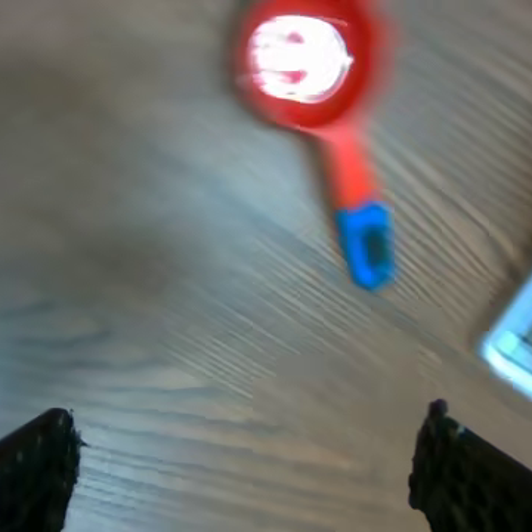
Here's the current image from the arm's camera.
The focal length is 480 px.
To line up with the gripper, the red-orange measuring cup at column 309, row 53 should be shifted sideways, as seen in the image, to the left.
best vertical move in the frame to get away from the red-orange measuring cup at column 309, row 53: down
